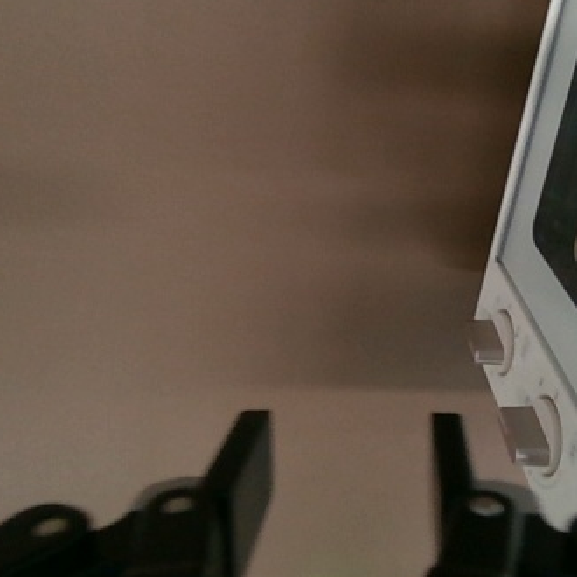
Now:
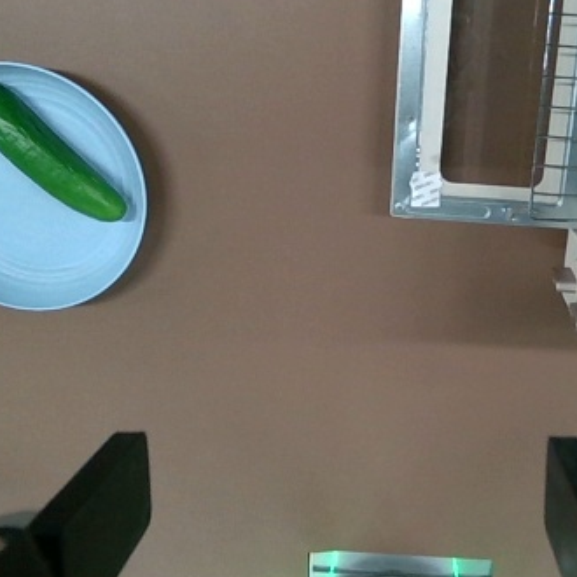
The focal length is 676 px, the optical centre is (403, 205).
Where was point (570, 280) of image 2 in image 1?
[495, 348]
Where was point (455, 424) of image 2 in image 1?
[321, 477]
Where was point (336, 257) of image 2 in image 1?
[155, 281]
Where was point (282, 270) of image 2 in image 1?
[70, 297]
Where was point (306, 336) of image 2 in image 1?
[112, 383]
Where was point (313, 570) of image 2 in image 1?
out of view
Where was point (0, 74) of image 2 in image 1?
out of view
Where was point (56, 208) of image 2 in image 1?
out of view
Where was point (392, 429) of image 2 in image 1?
hidden
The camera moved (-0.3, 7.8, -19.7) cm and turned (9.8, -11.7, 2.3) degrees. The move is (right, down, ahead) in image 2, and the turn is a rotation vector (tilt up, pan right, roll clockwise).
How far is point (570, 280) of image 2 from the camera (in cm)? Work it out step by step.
In image 1: (495, 348)
Lens distortion: small
With the camera's turn undone = (495, 348) rotated by (-9.8, 11.7, -2.3) degrees = (660, 479)
Shift in y = 479 − 280 = 199 px
Pixels from centre = 479 − 205 = 274 px
Depth = (focal length × move down − pixels from centre × move ahead) / shift = (676 × 7.8 − 274 × (-19.7)) / 199 = (5272.8 − (-5397.8)) / 199 = 10670.6 / 199 = 53.6 cm
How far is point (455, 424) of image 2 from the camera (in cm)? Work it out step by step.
In image 1: (321, 477)
Lens distortion: small
With the camera's turn undone = (321, 477) rotated by (-9.8, 11.7, -2.3) degrees = (473, 623)
Shift in y = 623 − 424 = 199 px
Pixels from centre = 623 − 205 = 418 px
Depth = (focal length × move down − pixels from centre × move ahead) / shift = (676 × 7.8 − 418 × (-19.7)) / 199 = (5272.8 − (-8234.6)) / 199 = 13507.4 / 199 = 67.9 cm
